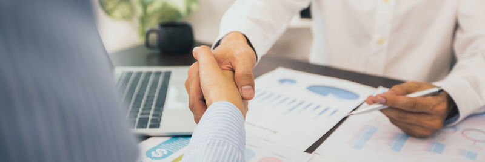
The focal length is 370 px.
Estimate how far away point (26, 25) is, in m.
0.225
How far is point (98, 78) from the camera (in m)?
0.241
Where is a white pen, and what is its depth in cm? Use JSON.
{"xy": [383, 107], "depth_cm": 51.9}
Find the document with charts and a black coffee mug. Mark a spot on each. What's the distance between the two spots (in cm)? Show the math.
Document with charts: at (300, 106), depth ≈ 59.1 cm
Black coffee mug: at (171, 37), depth ≈ 88.9 cm
Gap in the image plane ≈ 30.5 cm
Depth gap = 88.9 - 59.1 = 29.8 cm
Distance = √(gap in the image plane² + depth gap²) = √(30.5² + 29.8²) = 42.6 cm
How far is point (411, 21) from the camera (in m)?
0.842
